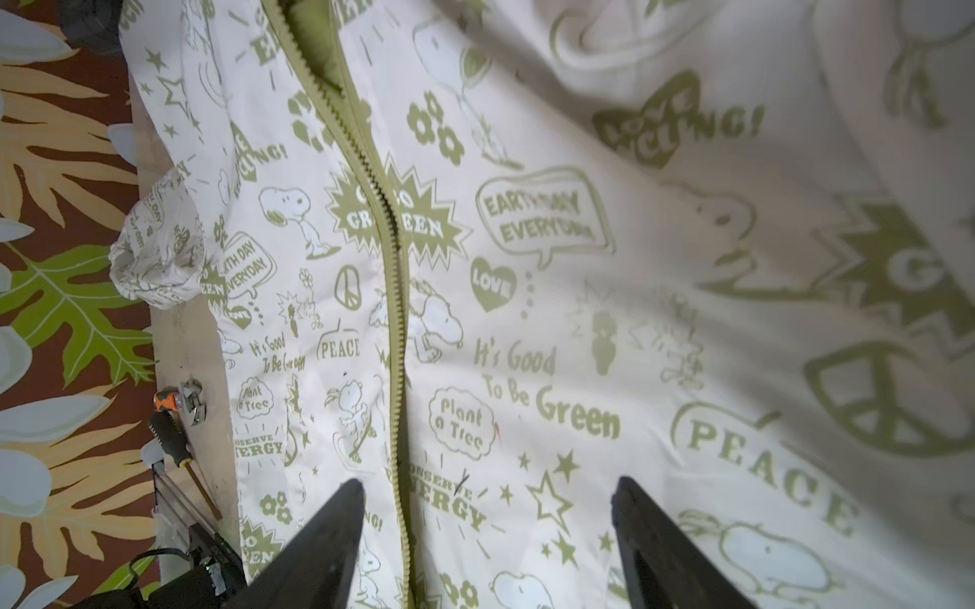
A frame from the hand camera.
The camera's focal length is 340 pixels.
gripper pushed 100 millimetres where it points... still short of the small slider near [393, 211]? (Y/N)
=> Y.
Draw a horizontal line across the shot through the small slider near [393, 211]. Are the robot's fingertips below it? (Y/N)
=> Y.
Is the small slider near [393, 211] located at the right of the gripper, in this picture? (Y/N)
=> N.
